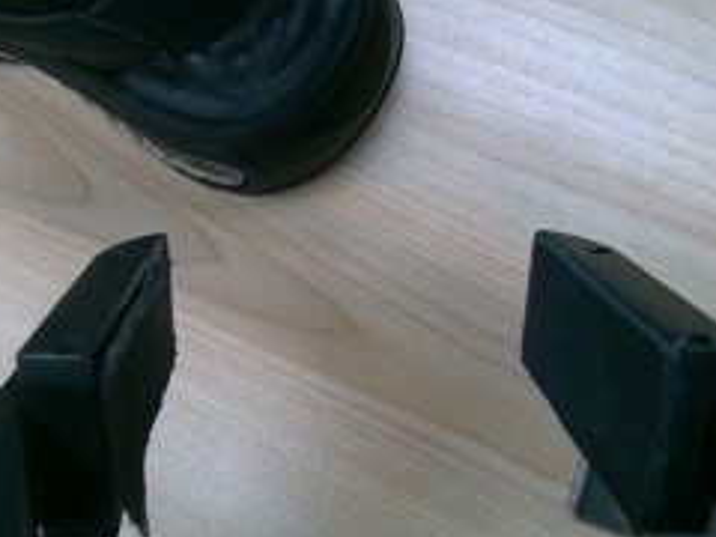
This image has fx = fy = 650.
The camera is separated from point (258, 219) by 163 millimetres.
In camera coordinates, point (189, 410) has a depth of 159 millimetres.
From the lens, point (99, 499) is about 68 millimetres away.
